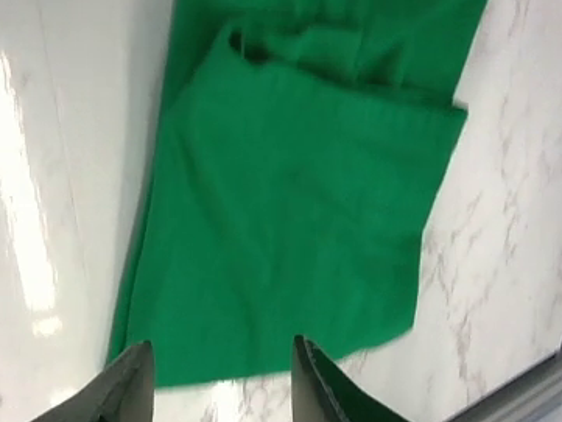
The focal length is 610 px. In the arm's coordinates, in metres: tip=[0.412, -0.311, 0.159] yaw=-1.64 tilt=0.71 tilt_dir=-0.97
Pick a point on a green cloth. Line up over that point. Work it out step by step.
Green cloth: at (327, 14)
Where the gripper would land: (33, 191)
Gap right in the picture ≈ 0.146 m
Gap up in the picture ≈ 0.063 m
Picture right, in the arm's axes = (cos(yaw), sin(yaw)) = (cos(-1.64), sin(-1.64)) = (-0.069, -0.998)
Picture up, in the arm's axes = (-sin(yaw), cos(yaw)) = (0.998, -0.069)
Move = gap right * picture right + gap up * picture up = 0.146 * (-0.069, -0.998) + 0.063 * (0.998, -0.069) = (0.053, -0.150) m
Goal = tip + move = (0.412, -0.311) + (0.053, -0.150) = (0.465, -0.461) m
Distance to move = sqrt(0.053^2 + (-0.150)^2) = 0.159 m
Lined up already (within 0.02 m)? 0.159 >= 0.02, so no
